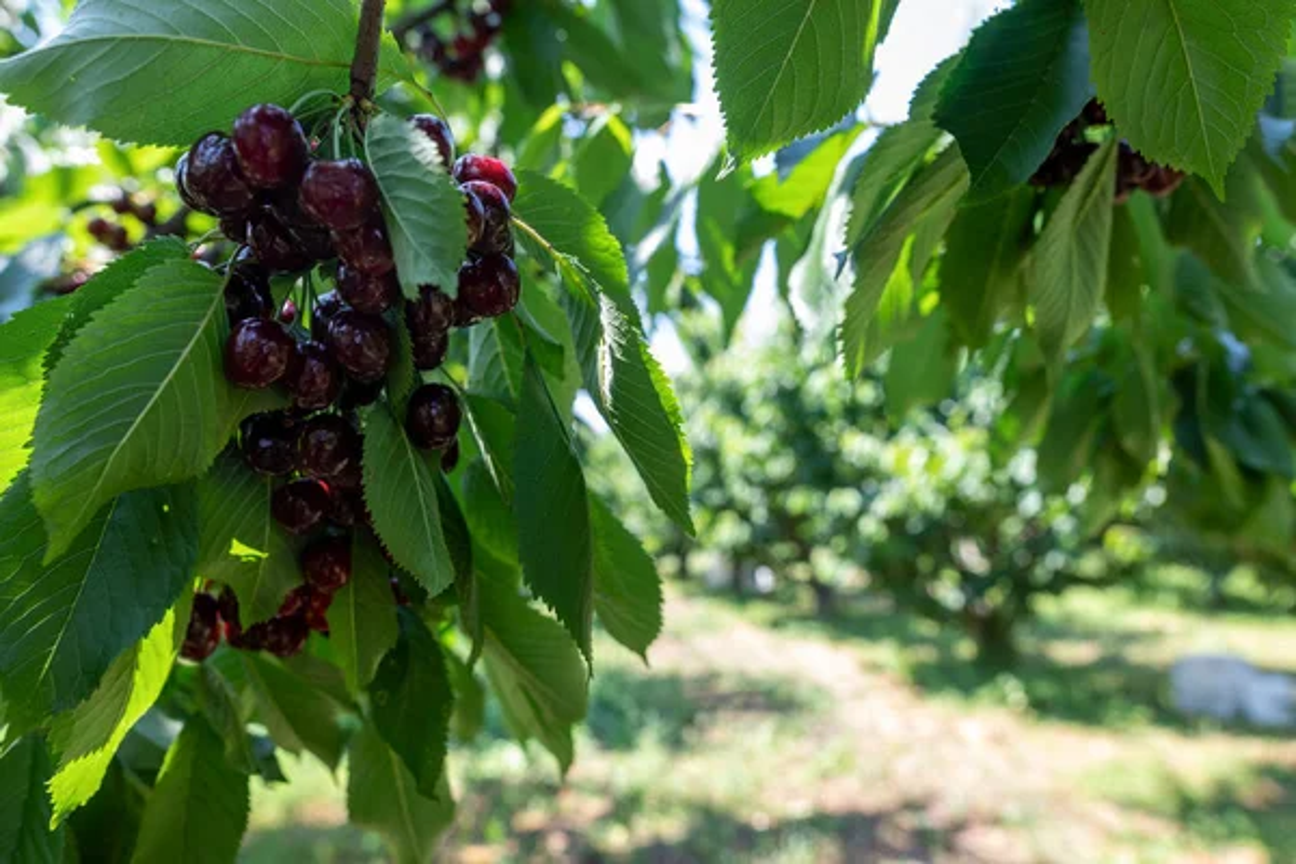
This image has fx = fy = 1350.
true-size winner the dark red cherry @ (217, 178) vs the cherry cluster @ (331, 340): the cherry cluster
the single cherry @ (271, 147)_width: 2.4 centimeters
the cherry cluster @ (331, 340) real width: 8.5 centimeters
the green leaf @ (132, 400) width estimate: 5.1 centimeters
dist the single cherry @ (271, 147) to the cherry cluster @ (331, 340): 5.9 centimeters
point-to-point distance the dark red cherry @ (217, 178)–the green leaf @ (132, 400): 7.1 centimeters
